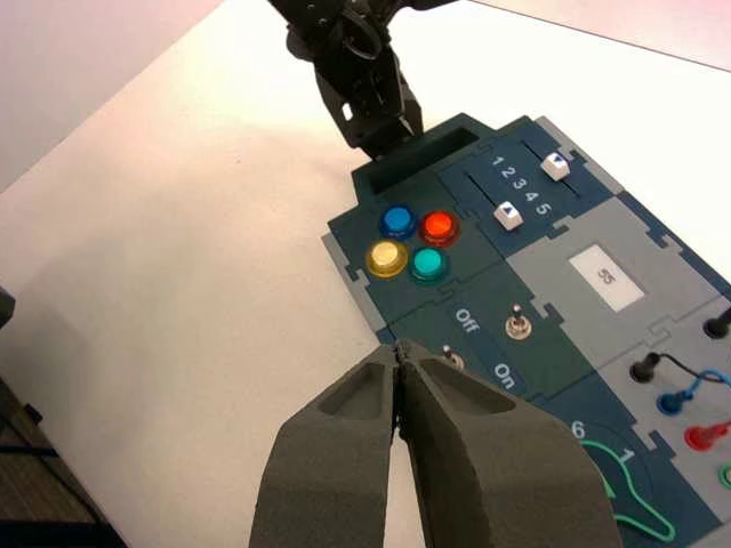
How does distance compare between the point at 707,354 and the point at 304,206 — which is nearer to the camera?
the point at 707,354

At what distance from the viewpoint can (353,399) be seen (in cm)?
9.7

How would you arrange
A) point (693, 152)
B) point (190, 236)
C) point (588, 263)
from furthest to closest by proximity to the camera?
point (190, 236) → point (693, 152) → point (588, 263)

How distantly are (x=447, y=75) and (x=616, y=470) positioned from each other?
0.47 meters

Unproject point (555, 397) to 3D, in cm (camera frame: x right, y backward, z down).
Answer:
(11.9, -30.3, 7.8)

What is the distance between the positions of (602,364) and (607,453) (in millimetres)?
55

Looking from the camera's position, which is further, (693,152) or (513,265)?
(693,152)

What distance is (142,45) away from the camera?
71.2cm

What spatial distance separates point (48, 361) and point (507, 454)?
563mm

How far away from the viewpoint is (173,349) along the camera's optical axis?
48.2 cm

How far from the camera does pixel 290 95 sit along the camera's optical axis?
629mm

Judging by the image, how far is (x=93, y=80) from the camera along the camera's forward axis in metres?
0.68

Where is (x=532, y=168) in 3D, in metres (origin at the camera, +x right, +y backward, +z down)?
(0.135, -0.390, -0.085)

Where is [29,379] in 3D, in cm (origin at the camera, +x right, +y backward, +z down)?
(-34.9, -50.2, 11.0)

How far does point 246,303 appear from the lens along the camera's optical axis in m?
0.49

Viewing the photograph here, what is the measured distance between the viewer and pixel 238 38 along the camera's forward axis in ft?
2.35

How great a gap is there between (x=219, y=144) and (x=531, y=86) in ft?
1.25

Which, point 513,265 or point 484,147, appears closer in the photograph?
point 513,265

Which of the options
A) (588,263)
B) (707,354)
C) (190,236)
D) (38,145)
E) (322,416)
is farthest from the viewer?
(38,145)

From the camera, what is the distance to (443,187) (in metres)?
0.40

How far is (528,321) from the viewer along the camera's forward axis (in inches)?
13.04

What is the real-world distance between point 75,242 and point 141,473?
30.3cm

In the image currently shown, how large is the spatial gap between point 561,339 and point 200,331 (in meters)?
0.34
